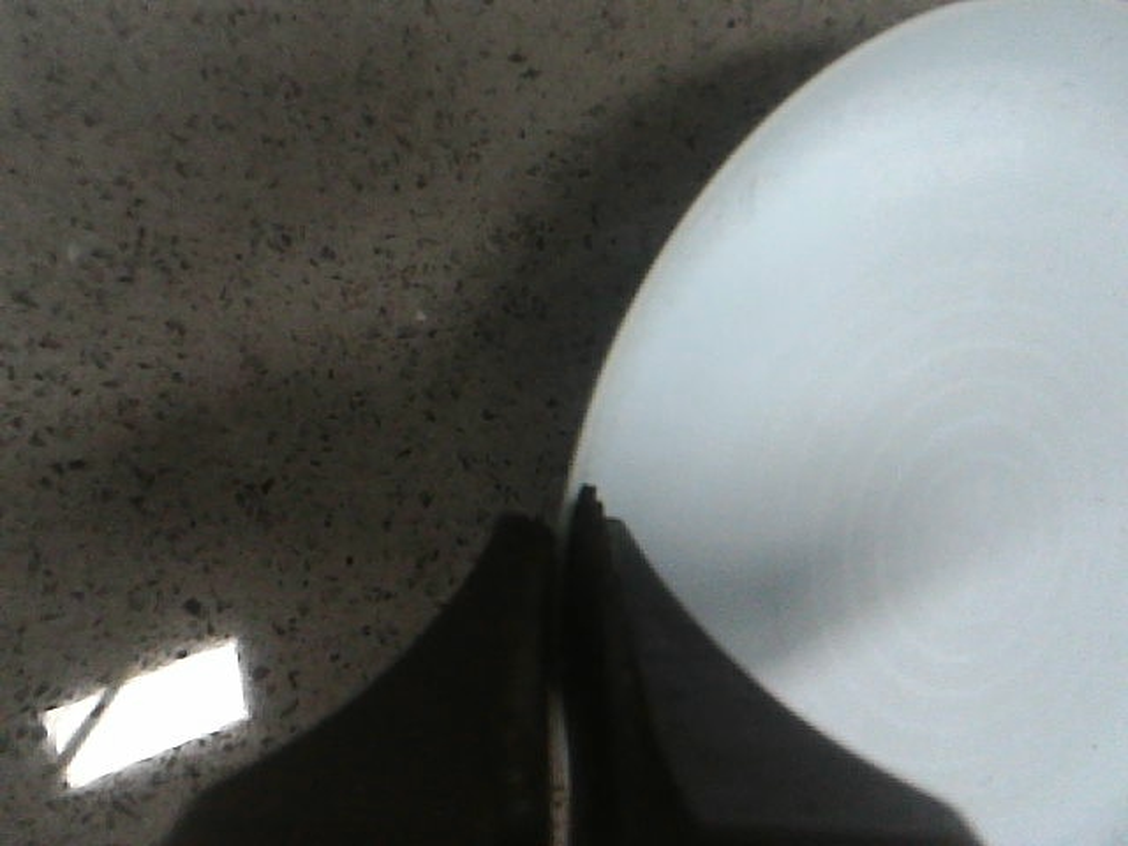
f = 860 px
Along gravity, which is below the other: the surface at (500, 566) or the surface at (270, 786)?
The surface at (500, 566).
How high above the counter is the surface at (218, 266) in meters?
About 0.000 m.
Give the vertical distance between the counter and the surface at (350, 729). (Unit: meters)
About 0.104 m.
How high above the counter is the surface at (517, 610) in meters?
About 0.083 m.
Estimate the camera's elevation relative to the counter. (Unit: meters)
About 0.175 m.
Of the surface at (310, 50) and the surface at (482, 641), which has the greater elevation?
The surface at (482, 641).
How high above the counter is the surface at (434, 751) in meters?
About 0.109 m.
